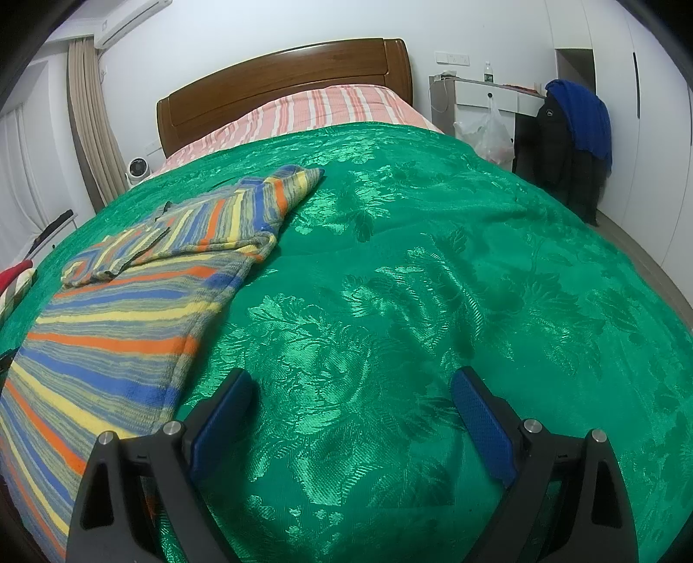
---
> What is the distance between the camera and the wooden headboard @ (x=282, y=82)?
122.9 centimetres
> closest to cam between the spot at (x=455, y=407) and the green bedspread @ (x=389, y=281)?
The spot at (x=455, y=407)
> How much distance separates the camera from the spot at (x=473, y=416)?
7.8 centimetres
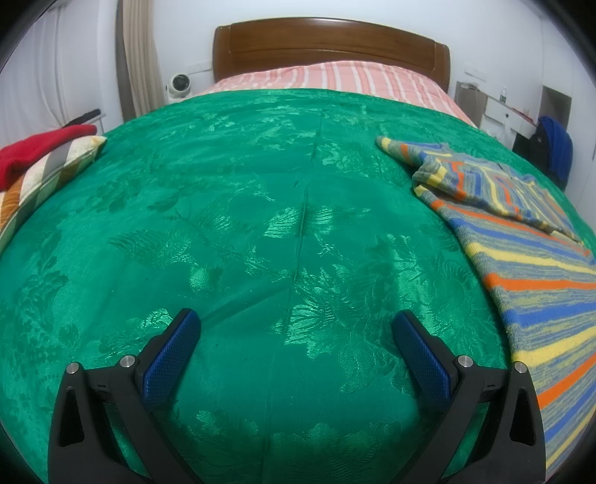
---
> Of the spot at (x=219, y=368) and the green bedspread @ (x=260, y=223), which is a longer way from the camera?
The green bedspread @ (x=260, y=223)
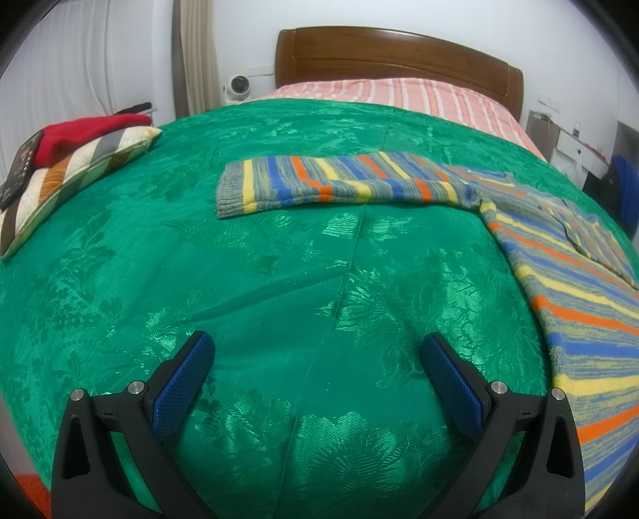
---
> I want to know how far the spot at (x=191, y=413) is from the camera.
7.2 centimetres
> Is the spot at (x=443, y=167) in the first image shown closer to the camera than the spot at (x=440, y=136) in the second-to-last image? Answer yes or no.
Yes
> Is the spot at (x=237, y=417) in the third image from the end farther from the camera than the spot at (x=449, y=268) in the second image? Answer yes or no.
No
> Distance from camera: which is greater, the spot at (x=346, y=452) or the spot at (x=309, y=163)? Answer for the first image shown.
The spot at (x=309, y=163)
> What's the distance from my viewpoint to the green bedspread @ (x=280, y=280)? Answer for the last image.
12.4 centimetres
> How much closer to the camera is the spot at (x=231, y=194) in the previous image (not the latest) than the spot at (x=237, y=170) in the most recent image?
5.6 centimetres
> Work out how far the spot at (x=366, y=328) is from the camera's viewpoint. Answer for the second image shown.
9.5 centimetres
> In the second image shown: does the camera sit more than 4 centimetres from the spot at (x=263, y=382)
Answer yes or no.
Yes
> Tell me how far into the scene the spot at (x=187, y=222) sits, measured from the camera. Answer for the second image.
14.6 centimetres
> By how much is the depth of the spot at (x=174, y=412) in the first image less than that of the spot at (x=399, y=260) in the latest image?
4.5 centimetres
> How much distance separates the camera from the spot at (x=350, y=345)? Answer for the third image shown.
9.8 centimetres
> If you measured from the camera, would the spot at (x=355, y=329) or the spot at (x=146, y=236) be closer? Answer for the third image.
The spot at (x=355, y=329)
